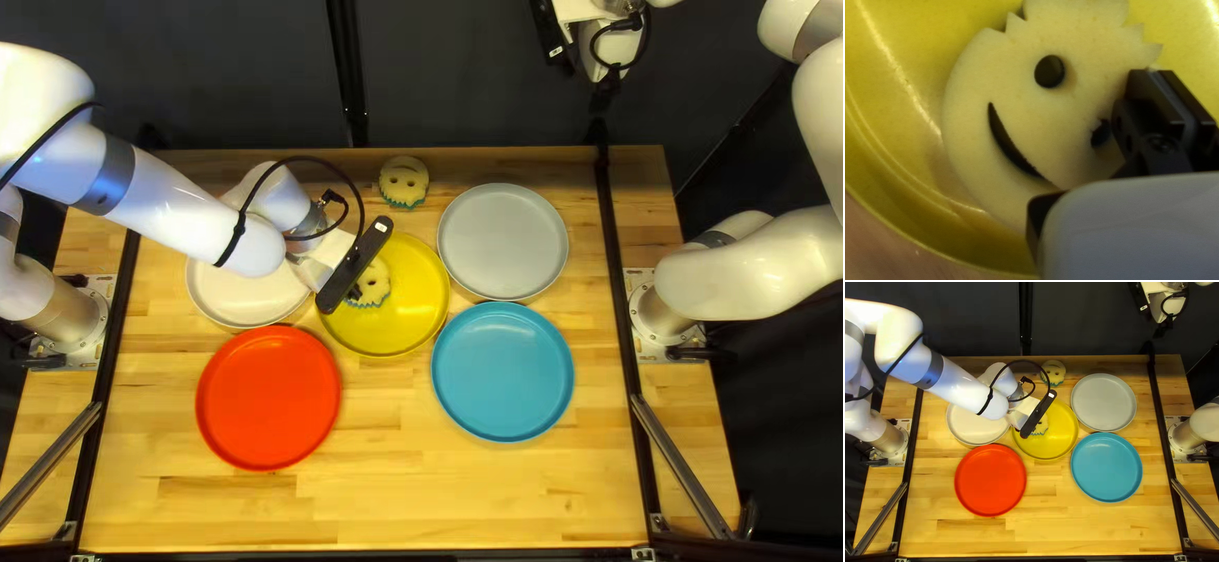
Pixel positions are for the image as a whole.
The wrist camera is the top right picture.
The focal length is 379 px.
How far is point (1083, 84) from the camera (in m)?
0.15
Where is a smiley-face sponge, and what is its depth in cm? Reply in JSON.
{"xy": [999, 80], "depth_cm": 15.7}
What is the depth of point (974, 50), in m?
0.16
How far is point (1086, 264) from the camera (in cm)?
6.5
